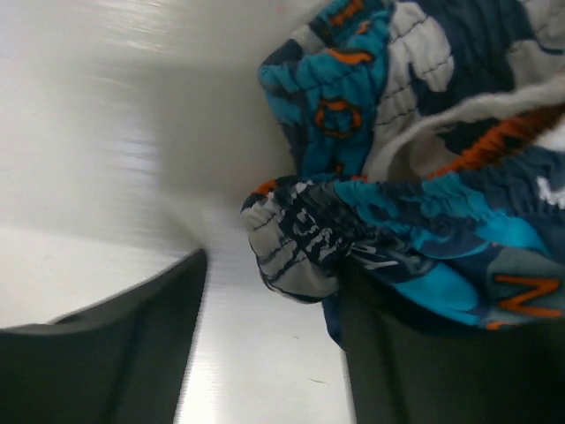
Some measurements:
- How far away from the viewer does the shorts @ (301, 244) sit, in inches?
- 4.4 in
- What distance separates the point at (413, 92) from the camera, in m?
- 0.092 m
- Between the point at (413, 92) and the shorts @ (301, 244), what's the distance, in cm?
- 5.4 cm
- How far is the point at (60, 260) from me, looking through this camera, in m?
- 0.146 m
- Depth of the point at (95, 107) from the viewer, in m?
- 0.110 m
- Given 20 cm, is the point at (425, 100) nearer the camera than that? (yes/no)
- Yes
